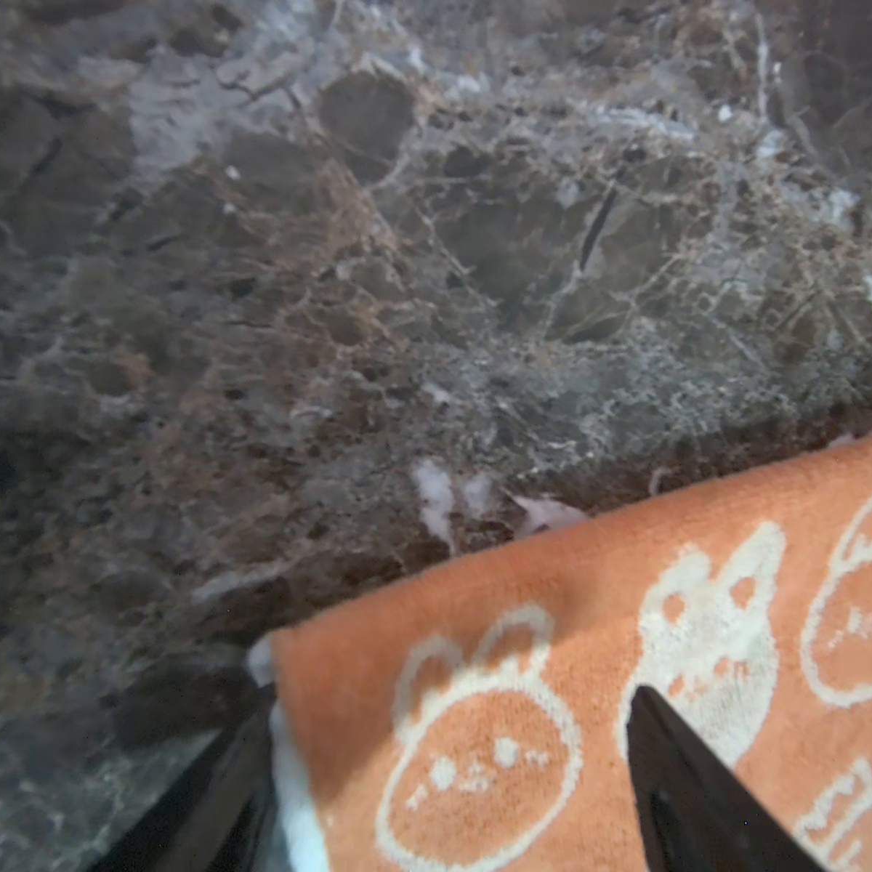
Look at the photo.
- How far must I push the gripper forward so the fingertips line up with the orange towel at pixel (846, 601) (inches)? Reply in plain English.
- Projected onto the approach axis, the distance from the fingertips to the orange towel at pixel (846, 601) comes to 1.5 in.
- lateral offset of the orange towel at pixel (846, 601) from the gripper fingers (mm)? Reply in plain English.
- Measured left/right from the fingertips, the orange towel at pixel (846, 601) sits 109 mm to the right.
